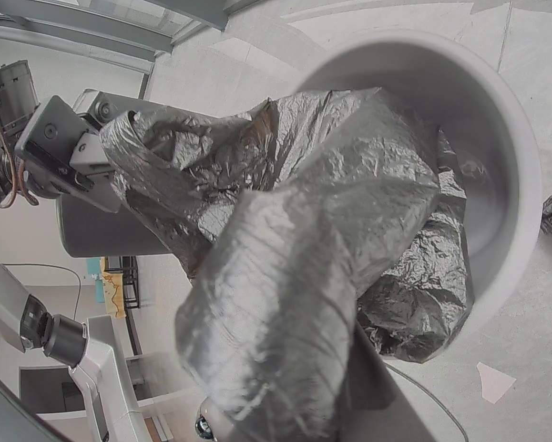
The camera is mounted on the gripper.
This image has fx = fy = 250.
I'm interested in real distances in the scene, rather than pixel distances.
distance from the spot at <117, 300> to the spot at <173, 89> is roughly two thousand seven hundred eighty-nine millimetres
The z-distance from the camera to the spot at <175, 47> is one thousand eight hundred forty-three millimetres.
The spot at <173, 89> has a depth from the camera of one thousand six hundred fifty-two millimetres.
The spot at <117, 300> is at a depth of three thousand forty-three millimetres.
A string stretched from the spot at <127, 233> to the spot at <166, 205> would measure three hundred twenty-three millimetres.
The spot at <507, 368> lies at roughly two hundred eighteen millimetres from the camera.
